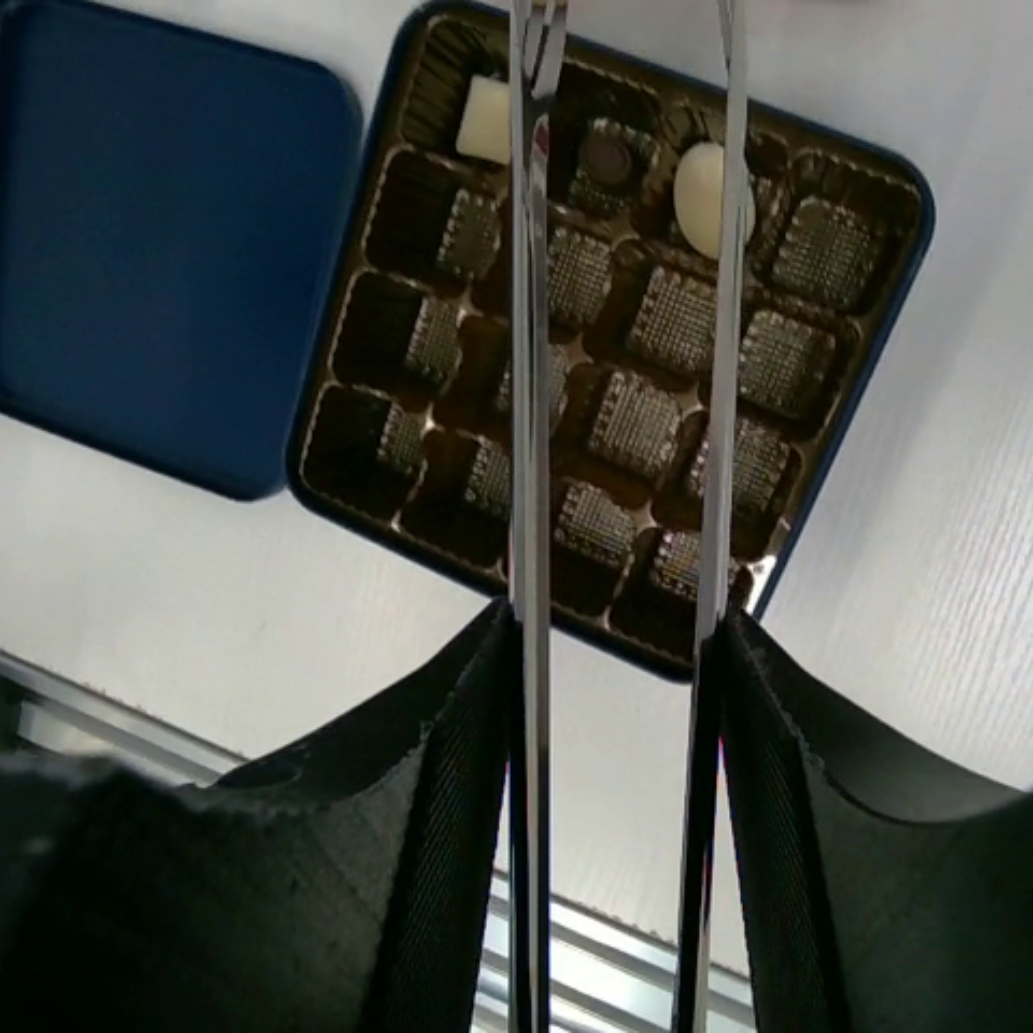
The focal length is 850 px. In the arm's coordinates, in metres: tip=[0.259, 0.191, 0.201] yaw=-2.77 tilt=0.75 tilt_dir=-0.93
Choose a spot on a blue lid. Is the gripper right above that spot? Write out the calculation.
Blue lid: pixel (158, 171)
Going straight down, the gripper lands at: (739, 492)
Gap right in the image ≈ -0.255 m
Gap up in the image ≈ 0.131 m
Image right, in the arm's axes = (cos(yaw), sin(yaw)) = (cos(-2.77), sin(-2.77)) = (-0.932, -0.363)
Image up, in the arm's axes = (-sin(yaw), cos(yaw)) = (0.363, -0.932)
Move = gap right * image right + gap up * image up = -0.255 * (-0.932, -0.363) + 0.131 * (0.363, -0.932) = (0.285, -0.030) m
Target = tip + move = (0.259, 0.191) + (0.285, -0.030) = (0.544, 0.161) m
Length of the move = sqrt(0.285^2 + (-0.030)^2) = 0.287 m
Lined up (within 0.02 m)? 0.287 >= 0.02, so no
